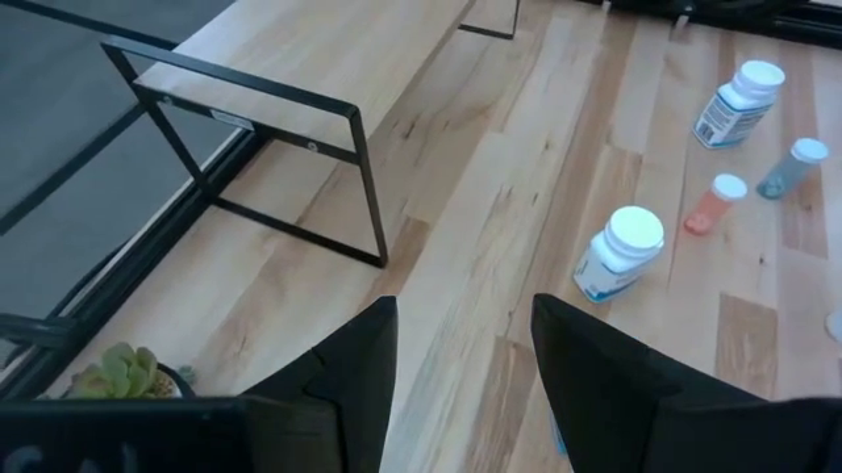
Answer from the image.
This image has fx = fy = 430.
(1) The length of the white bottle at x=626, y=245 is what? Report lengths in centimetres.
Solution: approx. 9 cm
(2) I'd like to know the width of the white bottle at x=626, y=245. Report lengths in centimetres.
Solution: approx. 4 cm
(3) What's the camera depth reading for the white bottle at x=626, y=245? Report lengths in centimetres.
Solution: approx. 31 cm
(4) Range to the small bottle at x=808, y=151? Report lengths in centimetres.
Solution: approx. 39 cm
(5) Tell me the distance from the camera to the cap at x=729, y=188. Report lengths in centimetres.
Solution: approx. 36 cm
